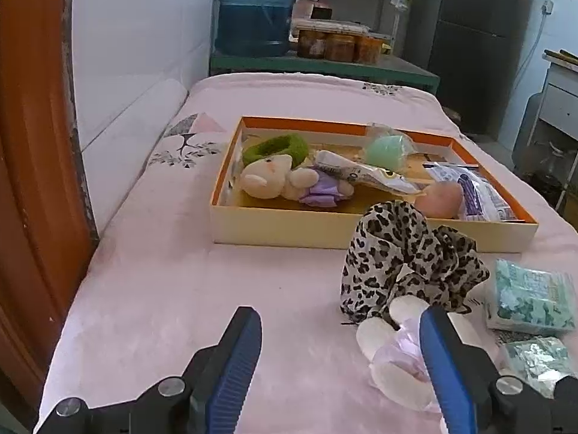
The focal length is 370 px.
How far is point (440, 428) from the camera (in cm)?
17.6
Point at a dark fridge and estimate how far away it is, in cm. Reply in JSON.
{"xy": [473, 21], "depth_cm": 201.3}
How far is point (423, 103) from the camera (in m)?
0.78
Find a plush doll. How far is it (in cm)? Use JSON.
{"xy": [282, 177], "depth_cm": 32.0}
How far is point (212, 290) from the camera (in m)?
0.24
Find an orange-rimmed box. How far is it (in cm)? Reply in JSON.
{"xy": [286, 223], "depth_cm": 28.4}
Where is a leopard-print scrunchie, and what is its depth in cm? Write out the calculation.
Position in the image: (407, 265)
Opposite edges: (344, 262), (482, 259)
Apparent size = √((482 − 344)² + (262 − 259)²) = 138 px
True size ≈ 9.6 cm
Distance from the camera = focal length × true size / apparent size = 370 × 9.6 / 138 = 25.7 cm
